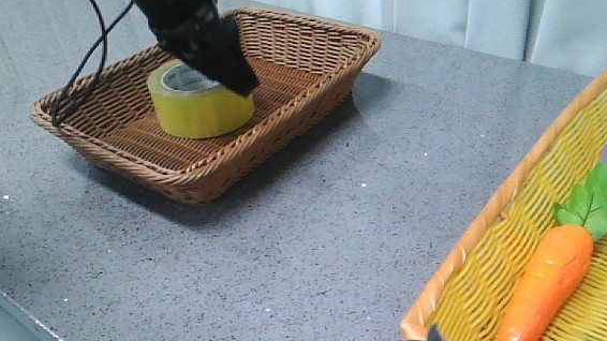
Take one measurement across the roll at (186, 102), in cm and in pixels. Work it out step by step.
Physical span ≈ 10.6 cm
Edge pixels: (147, 84), (237, 127)
Span in the image = √((237 − 147)² + (127 − 84)²) = 100 px
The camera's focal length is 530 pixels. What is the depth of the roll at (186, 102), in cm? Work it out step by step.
Distance from the camera = focal length × physical span ÷ span in the image = 530 × 10.6 ÷ 100 = 56.2 cm
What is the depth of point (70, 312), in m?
0.429
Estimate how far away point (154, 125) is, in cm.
61.4
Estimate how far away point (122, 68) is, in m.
0.612
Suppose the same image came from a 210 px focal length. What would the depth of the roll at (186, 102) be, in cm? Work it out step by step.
Distance from the camera = focal length × physical span ÷ span in the image = 210 × 10.6 ÷ 100 = 22.3 cm
